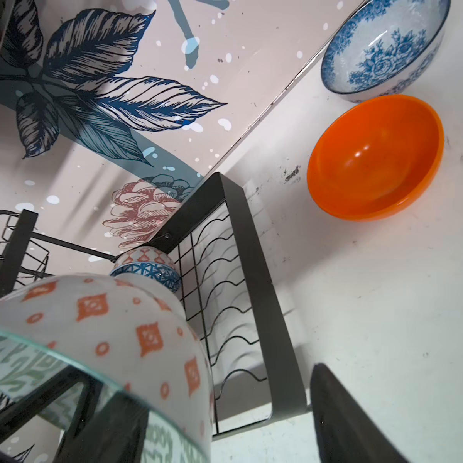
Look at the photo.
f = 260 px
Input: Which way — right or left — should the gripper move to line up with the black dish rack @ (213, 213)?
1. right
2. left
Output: 2
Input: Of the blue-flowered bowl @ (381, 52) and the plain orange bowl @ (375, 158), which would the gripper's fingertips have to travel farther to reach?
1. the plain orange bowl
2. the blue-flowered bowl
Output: 2
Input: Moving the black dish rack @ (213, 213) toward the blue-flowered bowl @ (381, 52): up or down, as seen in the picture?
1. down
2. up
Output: 2
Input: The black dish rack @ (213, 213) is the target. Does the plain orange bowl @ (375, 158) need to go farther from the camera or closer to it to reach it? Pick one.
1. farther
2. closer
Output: 1
